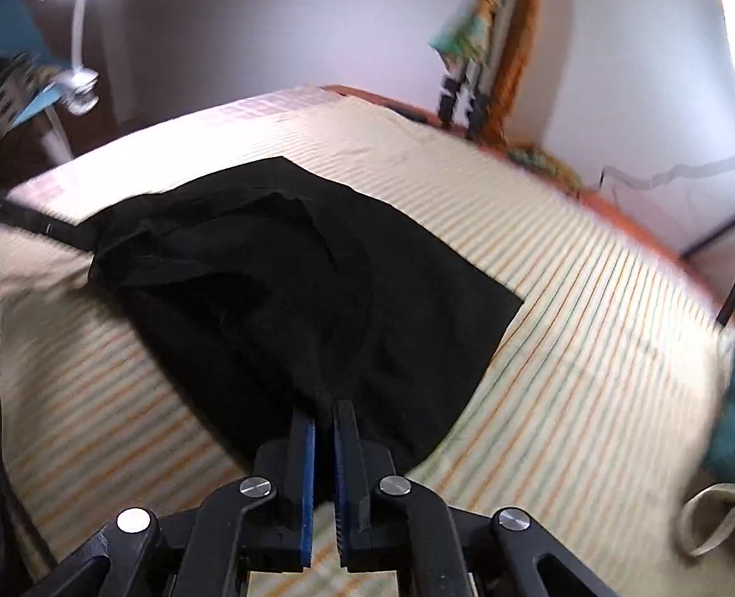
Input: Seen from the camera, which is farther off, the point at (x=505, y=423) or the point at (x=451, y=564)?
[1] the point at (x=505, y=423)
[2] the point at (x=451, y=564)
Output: 1
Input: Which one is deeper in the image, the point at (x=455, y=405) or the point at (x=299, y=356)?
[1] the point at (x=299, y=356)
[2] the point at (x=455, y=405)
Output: 2
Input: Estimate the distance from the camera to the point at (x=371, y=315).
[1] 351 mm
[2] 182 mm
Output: 2
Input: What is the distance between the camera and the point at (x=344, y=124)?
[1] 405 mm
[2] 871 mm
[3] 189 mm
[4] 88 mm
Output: 1
